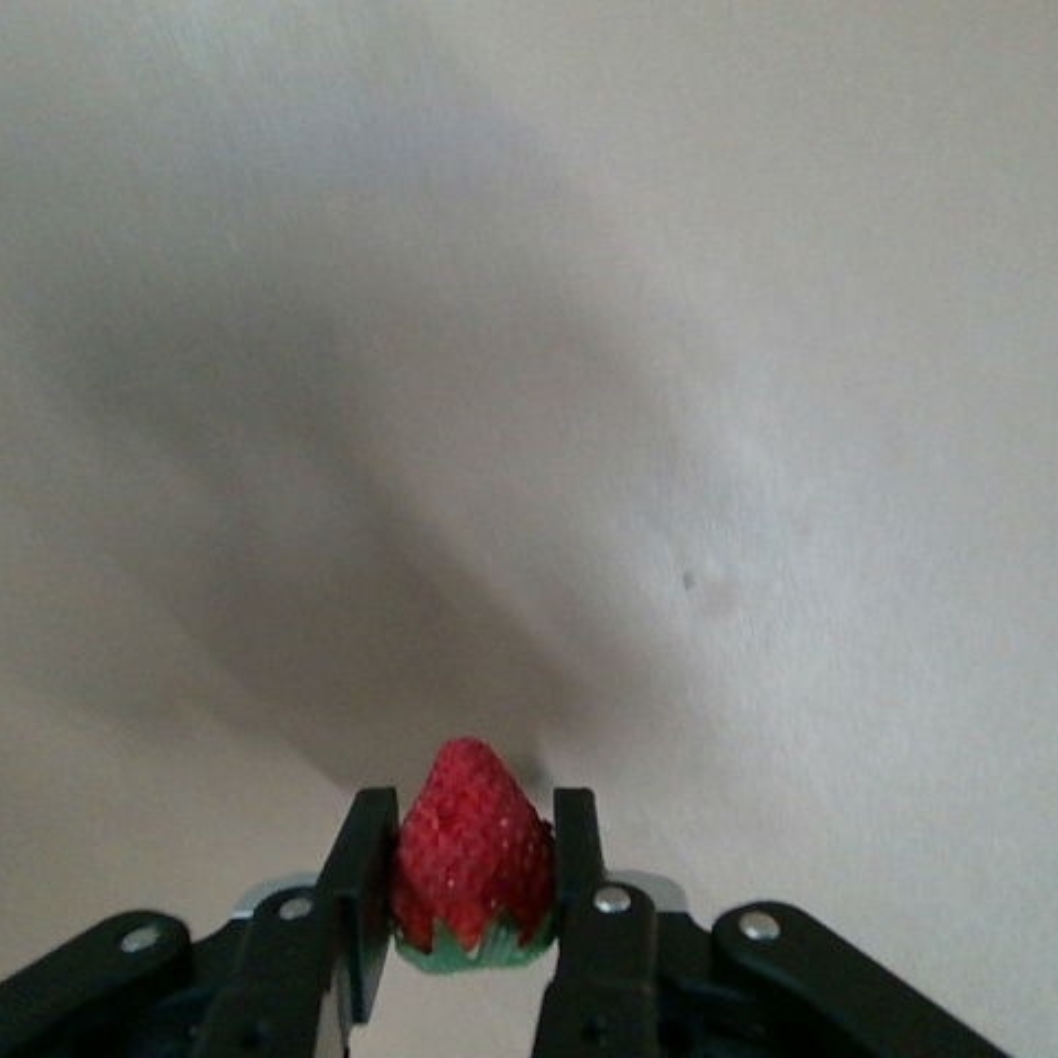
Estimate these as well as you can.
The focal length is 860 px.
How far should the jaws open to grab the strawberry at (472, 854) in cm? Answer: 2.6 centimeters.
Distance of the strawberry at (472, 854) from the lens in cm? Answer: 13.6 centimeters.
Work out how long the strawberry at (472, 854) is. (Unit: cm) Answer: 3.9 centimeters.
